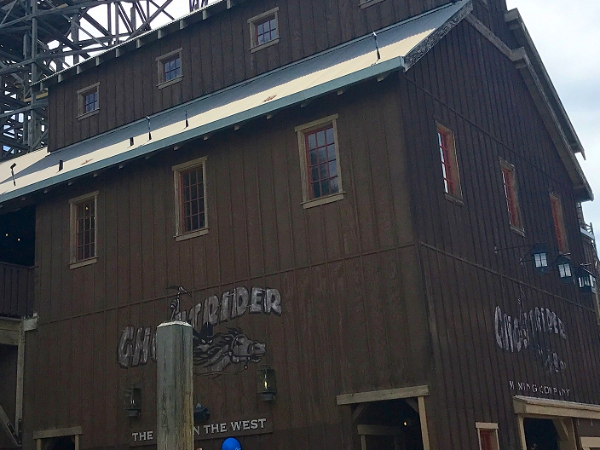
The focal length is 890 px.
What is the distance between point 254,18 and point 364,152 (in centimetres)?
594

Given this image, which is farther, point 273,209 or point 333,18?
point 333,18

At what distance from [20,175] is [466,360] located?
10.9 meters

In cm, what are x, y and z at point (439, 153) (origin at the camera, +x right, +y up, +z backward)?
(223, 115, -1457)

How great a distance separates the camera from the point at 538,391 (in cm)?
1611

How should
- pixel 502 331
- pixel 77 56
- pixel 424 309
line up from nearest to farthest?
1. pixel 424 309
2. pixel 502 331
3. pixel 77 56

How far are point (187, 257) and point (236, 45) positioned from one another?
537 cm

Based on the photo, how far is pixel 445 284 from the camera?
13612 mm

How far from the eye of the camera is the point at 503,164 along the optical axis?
1758cm

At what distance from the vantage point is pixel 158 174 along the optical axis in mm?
16152

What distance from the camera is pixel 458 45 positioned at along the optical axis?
16.6m

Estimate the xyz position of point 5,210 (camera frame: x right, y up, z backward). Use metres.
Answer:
(-6.02, 0.28, -17.92)

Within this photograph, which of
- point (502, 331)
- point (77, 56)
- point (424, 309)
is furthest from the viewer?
point (77, 56)

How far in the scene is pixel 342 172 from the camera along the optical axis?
1395 cm

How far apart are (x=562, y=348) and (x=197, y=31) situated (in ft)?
32.4

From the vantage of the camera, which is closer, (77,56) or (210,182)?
(210,182)

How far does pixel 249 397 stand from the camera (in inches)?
549

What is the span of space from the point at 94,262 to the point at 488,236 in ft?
23.6

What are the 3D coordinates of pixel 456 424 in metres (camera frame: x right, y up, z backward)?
(2.18, -2.78, -12.88)

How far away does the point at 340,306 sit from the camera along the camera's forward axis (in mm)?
13433

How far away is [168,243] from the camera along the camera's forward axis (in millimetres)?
15645

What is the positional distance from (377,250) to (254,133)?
10.5ft

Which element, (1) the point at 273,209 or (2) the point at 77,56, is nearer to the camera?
(1) the point at 273,209
